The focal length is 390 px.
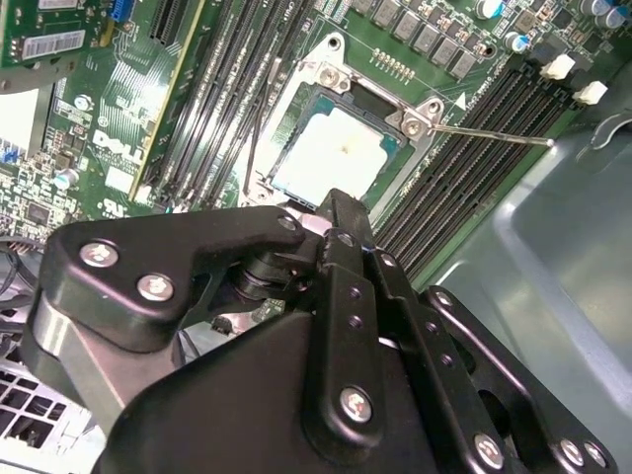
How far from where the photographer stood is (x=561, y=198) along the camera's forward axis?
186mm

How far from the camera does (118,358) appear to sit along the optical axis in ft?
0.211

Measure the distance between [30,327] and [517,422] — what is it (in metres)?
0.107

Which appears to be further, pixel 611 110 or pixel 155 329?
pixel 611 110

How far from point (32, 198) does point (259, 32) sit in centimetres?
16.2

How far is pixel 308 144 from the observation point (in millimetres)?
193

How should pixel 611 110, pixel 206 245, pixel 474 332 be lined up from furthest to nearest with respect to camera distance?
1. pixel 611 110
2. pixel 474 332
3. pixel 206 245

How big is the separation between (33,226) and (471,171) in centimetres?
25.5

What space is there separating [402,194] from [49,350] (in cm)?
17.9

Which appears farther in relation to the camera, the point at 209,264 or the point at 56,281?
the point at 209,264

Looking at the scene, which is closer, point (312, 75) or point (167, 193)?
point (312, 75)

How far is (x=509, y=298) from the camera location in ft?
0.602

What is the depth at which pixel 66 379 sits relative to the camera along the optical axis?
74 mm

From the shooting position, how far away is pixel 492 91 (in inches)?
7.21

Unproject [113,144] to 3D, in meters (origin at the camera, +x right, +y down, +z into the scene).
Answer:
(-0.106, -0.048, 0.204)

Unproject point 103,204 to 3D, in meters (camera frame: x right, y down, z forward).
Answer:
(-0.122, -0.017, 0.224)

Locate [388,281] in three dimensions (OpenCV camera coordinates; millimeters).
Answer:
(21, 14, 113)

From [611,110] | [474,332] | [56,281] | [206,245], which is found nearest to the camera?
[56,281]

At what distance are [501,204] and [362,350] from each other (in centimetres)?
17.5

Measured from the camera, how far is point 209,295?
10.0 cm

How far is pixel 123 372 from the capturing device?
0.063 metres

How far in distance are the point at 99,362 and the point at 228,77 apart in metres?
0.154

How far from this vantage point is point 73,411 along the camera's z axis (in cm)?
24.5
